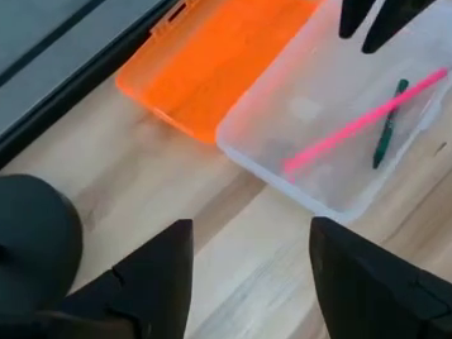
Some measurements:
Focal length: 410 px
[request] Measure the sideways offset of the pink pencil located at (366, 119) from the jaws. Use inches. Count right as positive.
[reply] 4.6
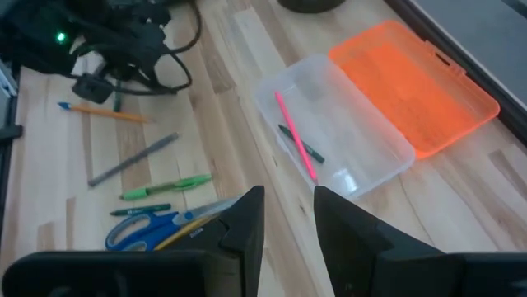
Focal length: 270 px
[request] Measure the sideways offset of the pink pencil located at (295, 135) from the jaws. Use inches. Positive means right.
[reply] 1.3
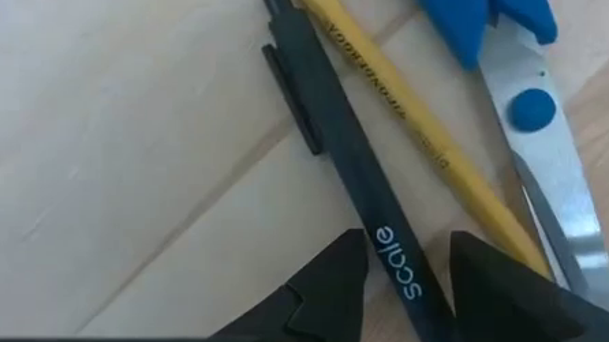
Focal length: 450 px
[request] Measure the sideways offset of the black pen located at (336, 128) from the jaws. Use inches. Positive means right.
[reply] -0.7
